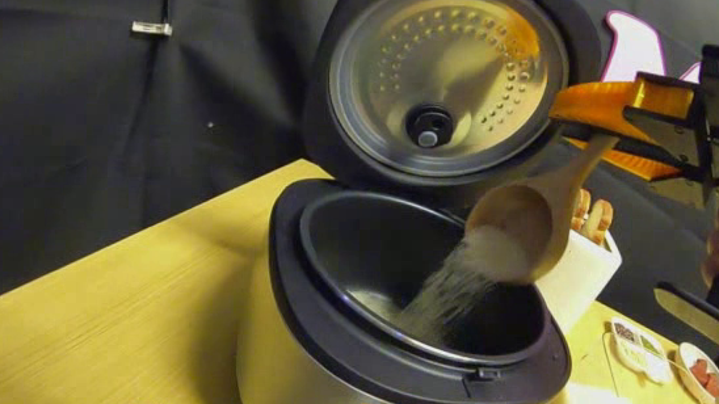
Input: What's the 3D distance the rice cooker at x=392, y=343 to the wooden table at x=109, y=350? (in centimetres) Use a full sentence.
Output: Taking depth into account, the rice cooker at x=392, y=343 and the wooden table at x=109, y=350 are 22.6cm apart.
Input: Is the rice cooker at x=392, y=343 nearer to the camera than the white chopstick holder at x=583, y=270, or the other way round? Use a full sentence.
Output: Looking at the white chopstick holder at x=583, y=270 and the rice cooker at x=392, y=343, what sits nearer the lens is the rice cooker.
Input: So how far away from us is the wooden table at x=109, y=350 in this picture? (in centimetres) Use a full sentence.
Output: The distance between the lens and the wooden table at x=109, y=350 is 26.6cm.
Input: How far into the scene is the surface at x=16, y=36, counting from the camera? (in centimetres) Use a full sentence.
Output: The estimated depth of the surface at x=16, y=36 from the camera is 46.0cm.
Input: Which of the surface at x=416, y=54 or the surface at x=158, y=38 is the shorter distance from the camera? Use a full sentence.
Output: Of the surface at x=416, y=54 and the surface at x=158, y=38, the shallower in depth is the surface at x=416, y=54.
